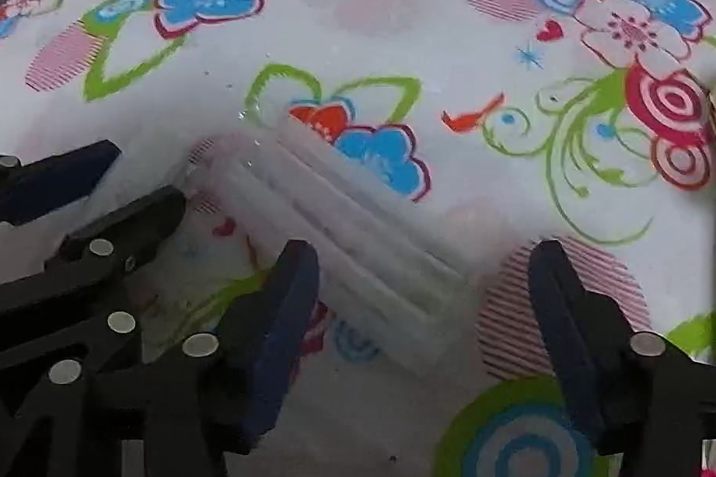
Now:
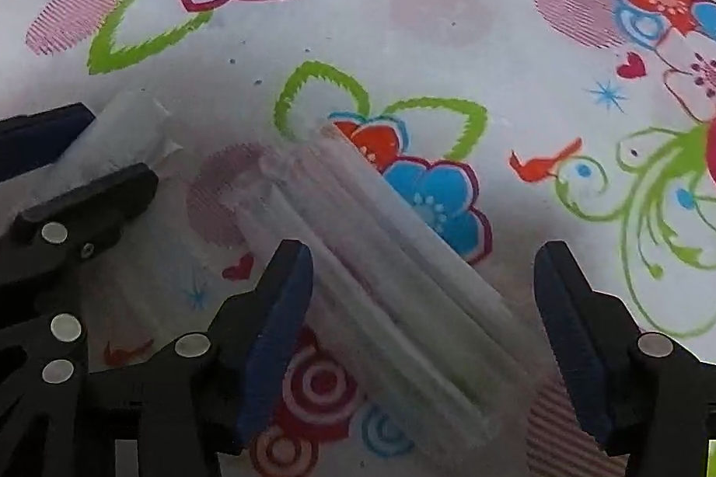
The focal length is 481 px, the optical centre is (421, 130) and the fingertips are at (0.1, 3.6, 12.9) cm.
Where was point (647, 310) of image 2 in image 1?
[576, 224]
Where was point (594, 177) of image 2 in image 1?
[517, 122]
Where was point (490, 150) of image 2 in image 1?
[424, 112]
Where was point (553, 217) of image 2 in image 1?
[483, 158]
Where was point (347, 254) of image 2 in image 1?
[310, 211]
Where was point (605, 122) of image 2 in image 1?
[526, 78]
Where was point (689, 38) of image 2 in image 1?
[607, 1]
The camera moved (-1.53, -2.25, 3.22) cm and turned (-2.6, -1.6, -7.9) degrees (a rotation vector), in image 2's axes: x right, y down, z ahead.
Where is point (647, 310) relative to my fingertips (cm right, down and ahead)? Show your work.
Match in image 1: (576, 224)
Lens distortion: too large to triangulate
Depth ≈ 13.1 cm
Right of the camera ≈ 7.1 cm
Down from the camera ≈ 5.6 cm
Offset = (right, down, depth) - fingertips = (7.1, 5.6, 13.1) - (0.1, 3.6, 12.9) = (7.0, 2.0, 0.2) cm
Is that point where the fingertips would close? no
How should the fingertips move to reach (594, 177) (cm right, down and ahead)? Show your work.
Match in image 1: (517, 122)
Lens distortion: small
Corrected for the turn = (517, 122) rotated by (2.6, 1.6, 7.9) degrees = (533, 114)
Parallax in y = 114 - 177 = -63 px
Pixels from centre = 114 - 130 = -16 px
Depth = (focal length · move down - pixels from centre · move ahead) / parallax = (481 · (-2.25) - (-16) · 3.22) / (-63) = (-1082.25 - (-51.52)) / (-63) = -1030.73 / (-63) = 16.4 cm
Right of the camera ≈ 6.2 cm
Down from the camera ≈ 1.7 cm
Offset = (right, down, depth) - fingertips = (6.2, 1.7, 16.4) - (0.1, 3.6, 12.9) = (6.1, -1.9, 3.5) cm
Is that point where the fingertips would close? no
